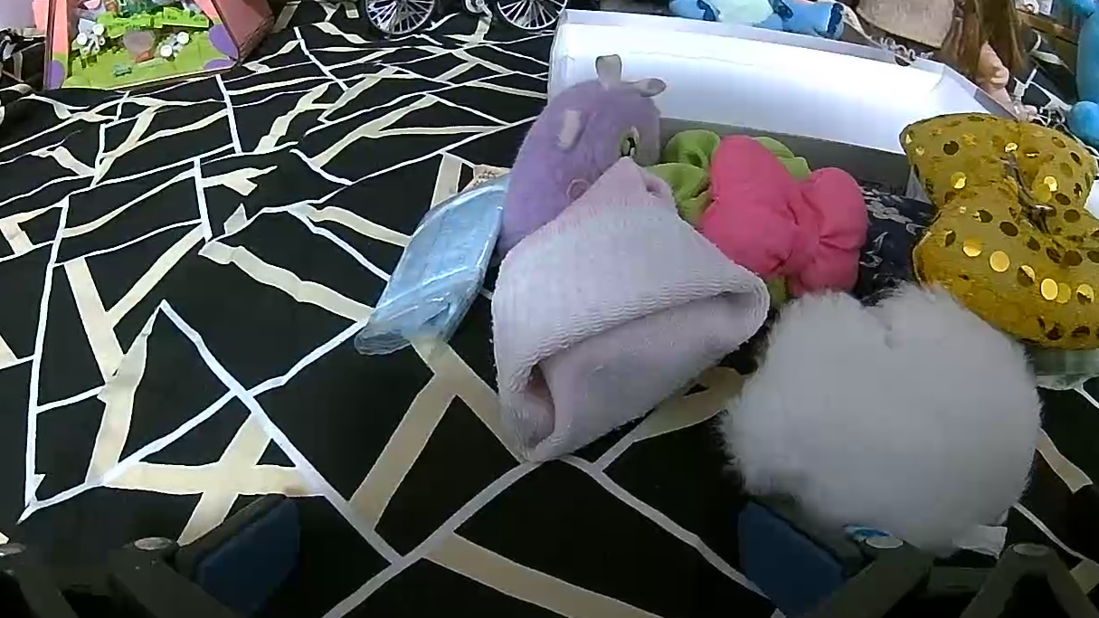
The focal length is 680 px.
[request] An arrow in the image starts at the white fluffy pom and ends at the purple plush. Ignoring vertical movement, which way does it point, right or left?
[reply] left
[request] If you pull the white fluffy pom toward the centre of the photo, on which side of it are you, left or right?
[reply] left
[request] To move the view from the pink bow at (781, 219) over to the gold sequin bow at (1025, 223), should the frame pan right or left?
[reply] right
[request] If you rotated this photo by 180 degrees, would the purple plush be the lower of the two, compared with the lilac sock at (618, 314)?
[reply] yes
